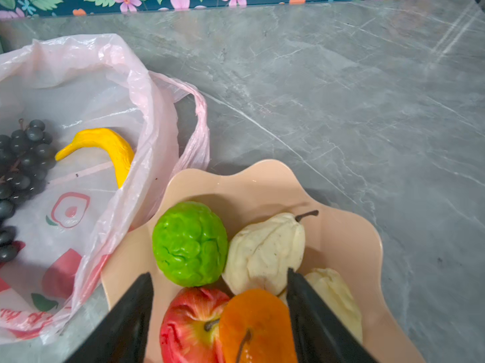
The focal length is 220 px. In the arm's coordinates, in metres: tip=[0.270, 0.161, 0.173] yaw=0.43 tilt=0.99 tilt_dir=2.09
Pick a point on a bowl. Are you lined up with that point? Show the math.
Bowl: at (248, 196)
Going straight down, the gripper lands at: (233, 289)
Gap right in the image ≈ 0.020 m
Gap up in the image ≈ 0.083 m
Image right, in the arm's axes = (cos(yaw), sin(yaw)) = (cos(0.43), sin(0.43)) = (0.909, 0.417)
Image up, in the arm's axes = (-sin(yaw), cos(yaw)) = (-0.417, 0.909)
Move = gap right * image right + gap up * image up = 0.020 * (0.909, 0.417) + 0.083 * (-0.417, 0.909) = (-0.016, 0.084) m
Goal = tip + move = (0.270, 0.161) + (-0.016, 0.084) = (0.254, 0.245) m
Distance to move = sqrt((-0.016)^2 + 0.084^2) = 0.086 m
Lined up (within 0.02 m)? 0.086 >= 0.02, so no
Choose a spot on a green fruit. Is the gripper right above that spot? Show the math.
Green fruit: at (188, 236)
Going straight down, the gripper lands at: (233, 289)
Gap right in the image ≈ -0.031 m
Gap up in the image ≈ 0.035 m
Image right, in the arm's axes = (cos(yaw), sin(yaw)) = (cos(0.43), sin(0.43)) = (0.909, 0.417)
Image up, in the arm's axes = (-sin(yaw), cos(yaw)) = (-0.417, 0.909)
Move = gap right * image right + gap up * image up = -0.031 * (0.909, 0.417) + 0.035 * (-0.417, 0.909) = (-0.043, 0.019) m
Goal = tip + move = (0.270, 0.161) + (-0.043, 0.019) = (0.227, 0.180) m
Distance to move = sqrt((-0.043)^2 + 0.019^2) = 0.047 m
Lined up (within 0.02 m)? 0.047 >= 0.02, so no
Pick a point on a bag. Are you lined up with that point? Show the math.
Bag: at (77, 81)
Going straight down, the gripper lands at: (233, 289)
Gap right in the image ≈ -0.194 m
Gap up in the image ≈ 0.228 m
Image right, in the arm's axes = (cos(yaw), sin(yaw)) = (cos(0.43), sin(0.43)) = (0.909, 0.417)
Image up, in the arm's axes = (-sin(yaw), cos(yaw)) = (-0.417, 0.909)
Move = gap right * image right + gap up * image up = -0.194 * (0.909, 0.417) + 0.228 * (-0.417, 0.909) = (-0.271, 0.126) m
Goal = tip + move = (0.270, 0.161) + (-0.271, 0.126) = (-0.001, 0.287) m
Distance to move = sqrt((-0.271)^2 + 0.126^2) = 0.299 m
Lined up (within 0.02 m)? 0.299 >= 0.02, so no
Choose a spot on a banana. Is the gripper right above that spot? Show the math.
Banana: at (102, 138)
Going straight down, the gripper lands at: (233, 289)
Gap right in the image ≈ -0.177 m
Gap up in the image ≈ 0.176 m
Image right, in the arm's axes = (cos(yaw), sin(yaw)) = (cos(0.43), sin(0.43)) = (0.909, 0.417)
Image up, in the arm's axes = (-sin(yaw), cos(yaw)) = (-0.417, 0.909)
Move = gap right * image right + gap up * image up = -0.177 * (0.909, 0.417) + 0.176 * (-0.417, 0.909) = (-0.234, 0.086) m
Goal = tip + move = (0.270, 0.161) + (-0.234, 0.086) = (0.036, 0.247) m
Distance to move = sqrt((-0.234)^2 + 0.086^2) = 0.249 m
Lined up (within 0.02 m)? 0.249 >= 0.02, so no
